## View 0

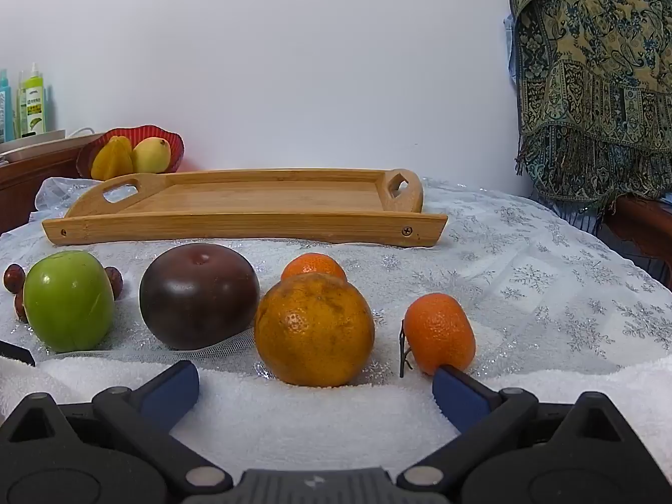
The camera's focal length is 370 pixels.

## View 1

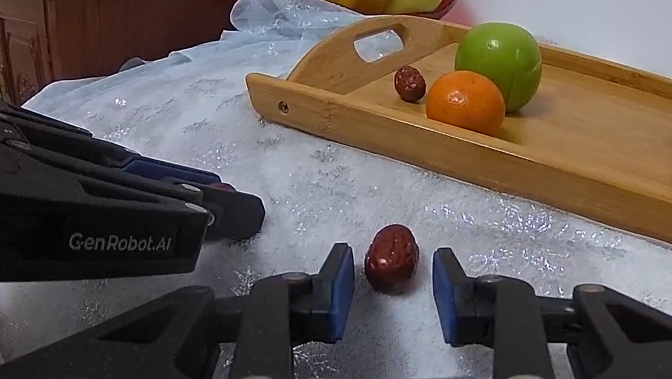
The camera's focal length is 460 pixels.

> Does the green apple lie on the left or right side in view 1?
right
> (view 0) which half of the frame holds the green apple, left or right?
left
